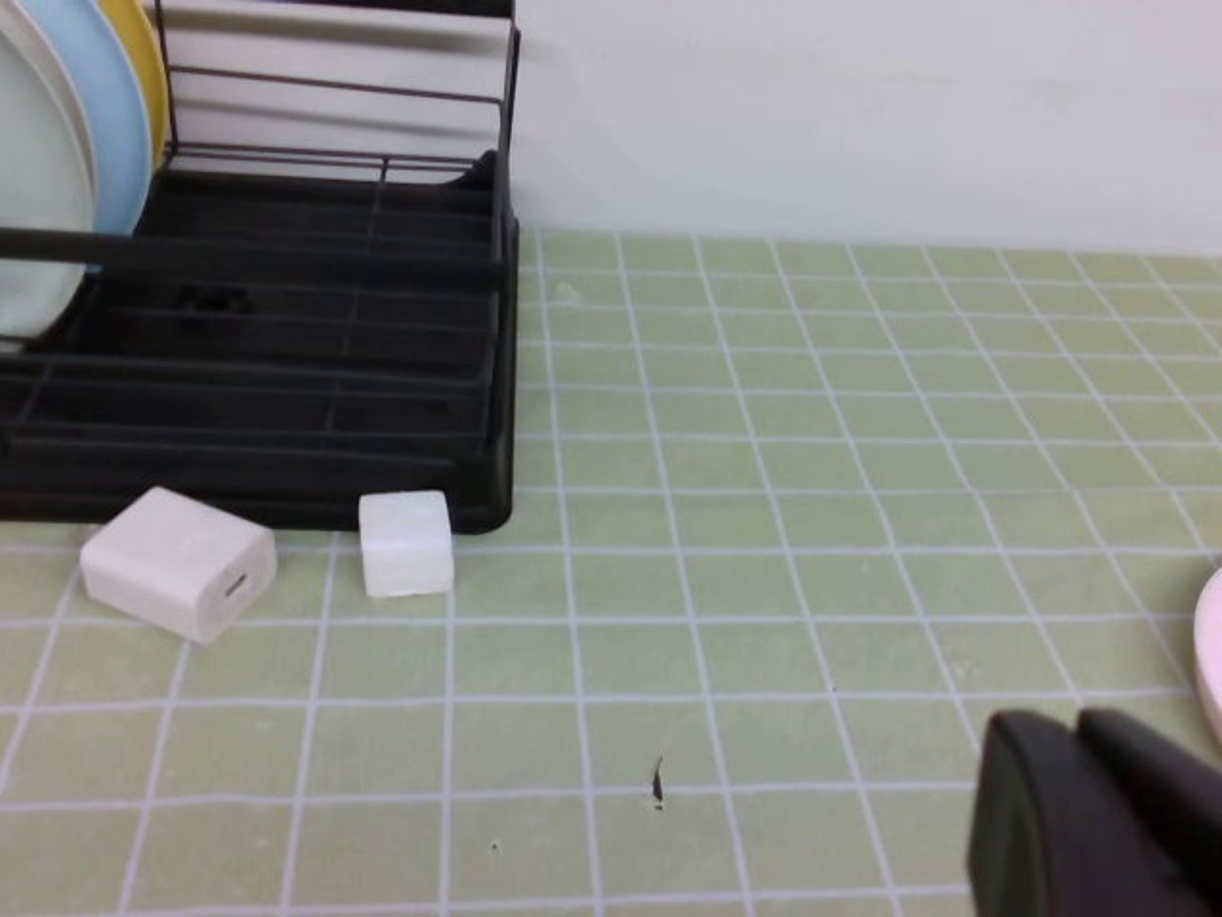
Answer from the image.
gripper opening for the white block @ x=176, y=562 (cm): 6.2
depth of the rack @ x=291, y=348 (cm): 55.6
